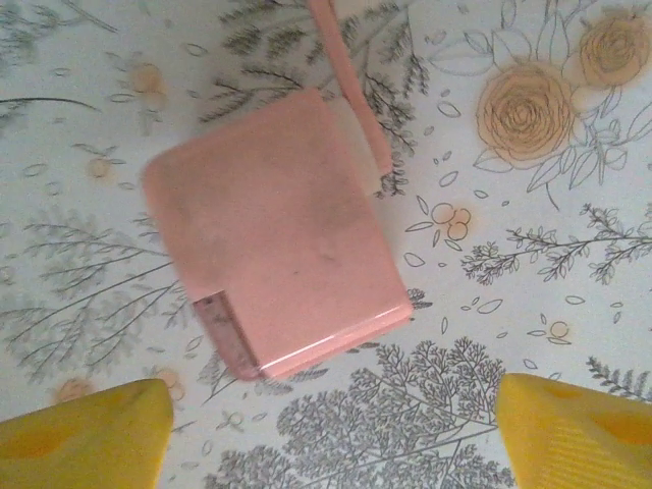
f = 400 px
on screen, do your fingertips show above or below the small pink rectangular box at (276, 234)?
below

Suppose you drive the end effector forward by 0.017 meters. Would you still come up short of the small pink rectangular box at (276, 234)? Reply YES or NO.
YES

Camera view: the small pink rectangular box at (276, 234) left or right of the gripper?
left

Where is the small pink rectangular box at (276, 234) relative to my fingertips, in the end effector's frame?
left 0.016 meters, up 0.024 meters, forward 0.039 meters

